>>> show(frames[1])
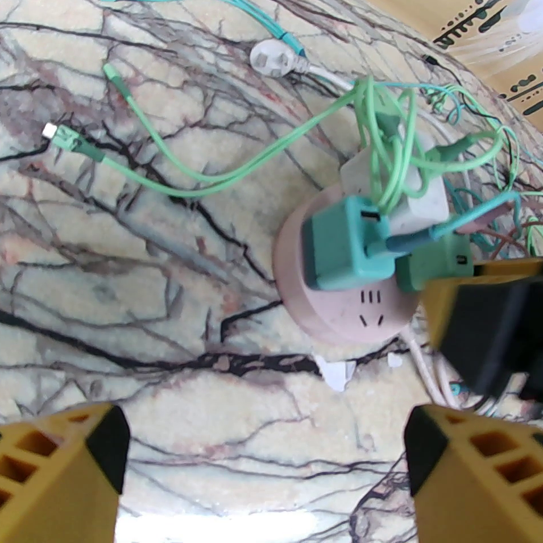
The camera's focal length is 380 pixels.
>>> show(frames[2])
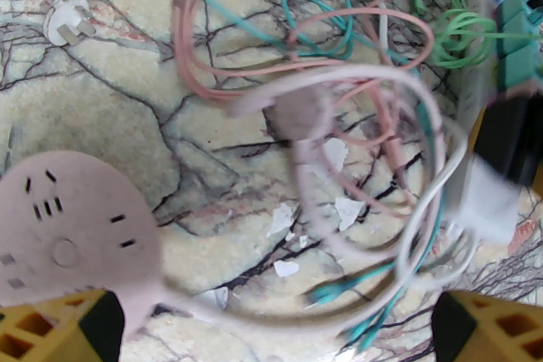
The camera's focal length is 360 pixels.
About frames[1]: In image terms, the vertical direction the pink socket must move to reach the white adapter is up.
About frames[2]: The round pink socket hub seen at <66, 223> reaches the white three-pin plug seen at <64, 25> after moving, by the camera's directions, 3.8 centimetres left, 10.7 centimetres up and 4.7 centimetres forward.
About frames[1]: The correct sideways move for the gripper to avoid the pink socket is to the left.
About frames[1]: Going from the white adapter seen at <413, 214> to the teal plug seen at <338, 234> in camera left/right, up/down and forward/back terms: 3.6 centimetres left, 1.0 centimetres down and 1.3 centimetres forward.
